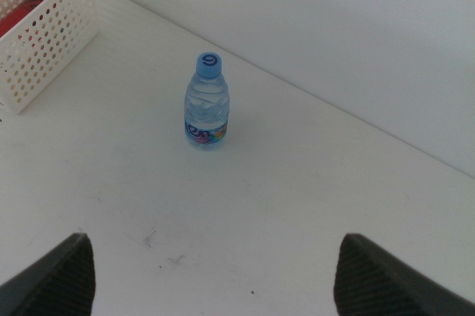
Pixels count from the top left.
Quick sanity check: is the cap closer than 300 millimetres to the end effector tips? (Y/N)
N
Ignoring left-right and up-down, how far ahead of the fingers along the approach axis is the bottle at (206, 100), in millimetres?
approx. 429 millimetres
